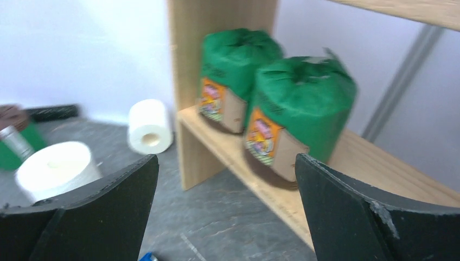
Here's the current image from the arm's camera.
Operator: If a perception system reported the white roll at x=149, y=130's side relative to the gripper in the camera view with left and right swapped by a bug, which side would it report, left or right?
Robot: Right.
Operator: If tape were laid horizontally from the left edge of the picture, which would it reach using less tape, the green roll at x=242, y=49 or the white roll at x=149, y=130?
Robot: The white roll.
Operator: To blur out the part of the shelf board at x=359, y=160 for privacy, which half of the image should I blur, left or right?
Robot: Right.
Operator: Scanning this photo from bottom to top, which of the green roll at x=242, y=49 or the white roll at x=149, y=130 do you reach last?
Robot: The green roll.
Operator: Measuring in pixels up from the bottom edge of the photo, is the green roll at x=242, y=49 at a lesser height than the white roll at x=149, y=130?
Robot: No.
